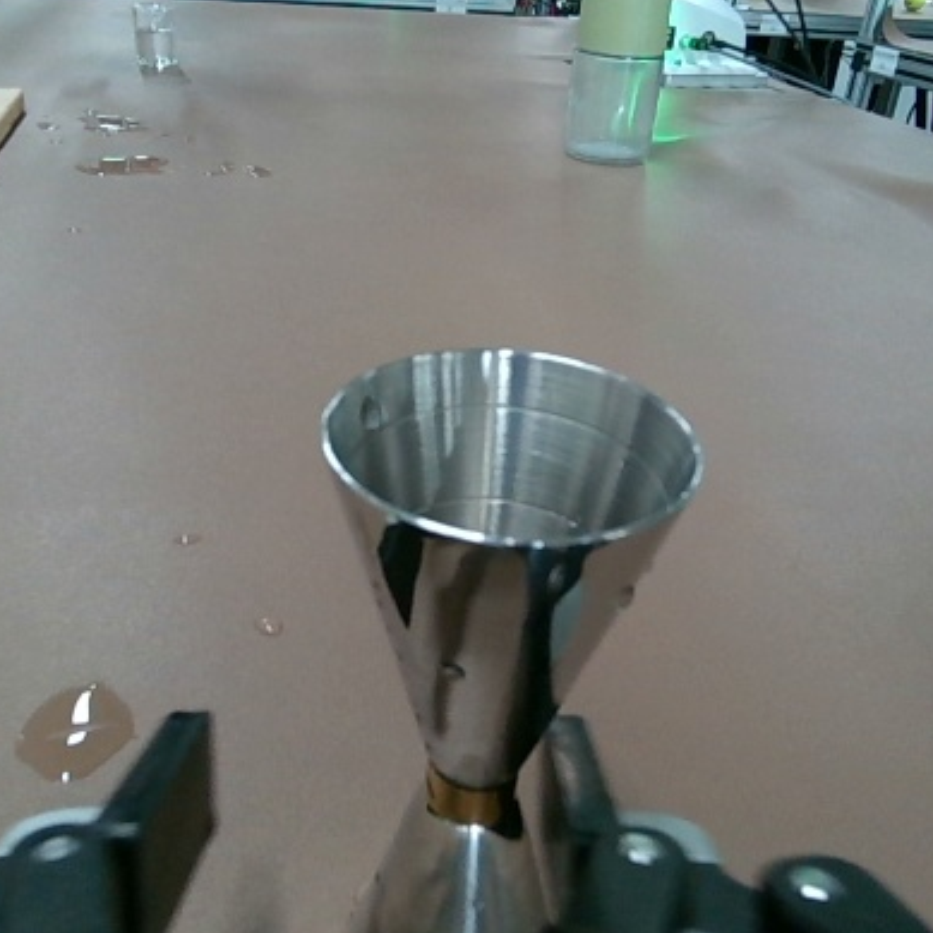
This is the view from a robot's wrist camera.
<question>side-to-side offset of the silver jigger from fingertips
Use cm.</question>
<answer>It's 2.2 cm right.</answer>
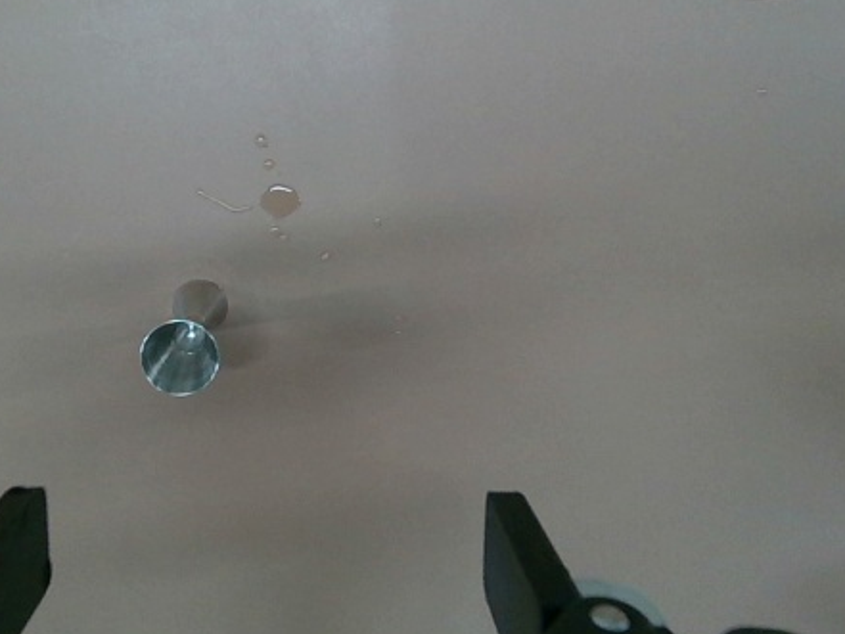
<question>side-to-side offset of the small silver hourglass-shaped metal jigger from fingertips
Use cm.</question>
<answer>It's 7.5 cm left.</answer>
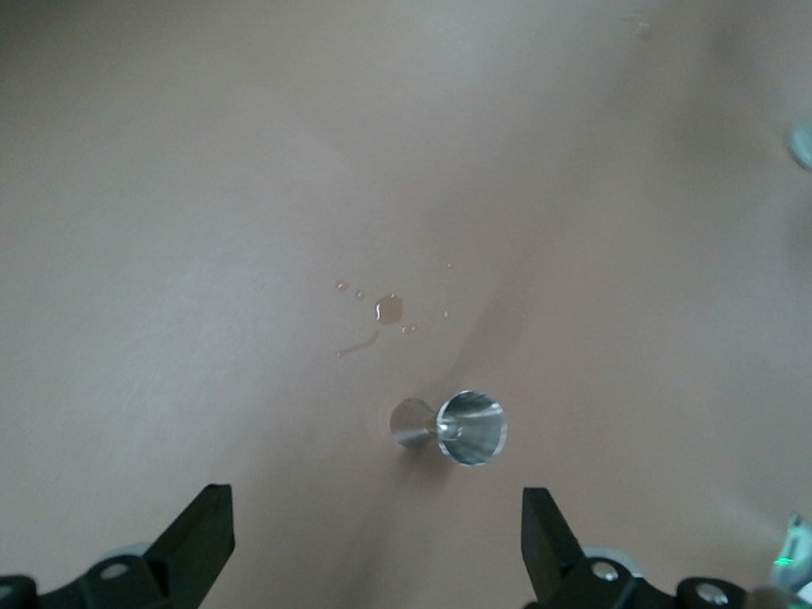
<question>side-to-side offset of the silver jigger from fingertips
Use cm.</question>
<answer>It's 4.9 cm right.</answer>
